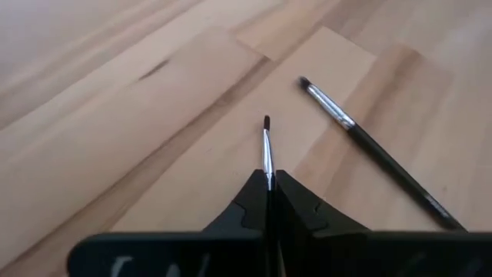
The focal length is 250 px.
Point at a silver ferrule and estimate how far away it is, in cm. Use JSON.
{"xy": [325, 101], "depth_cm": 13.0}
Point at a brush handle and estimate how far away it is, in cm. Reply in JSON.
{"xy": [374, 151], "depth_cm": 12.2}
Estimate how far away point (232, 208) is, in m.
0.071
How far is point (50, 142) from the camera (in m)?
0.107
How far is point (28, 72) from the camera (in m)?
0.120
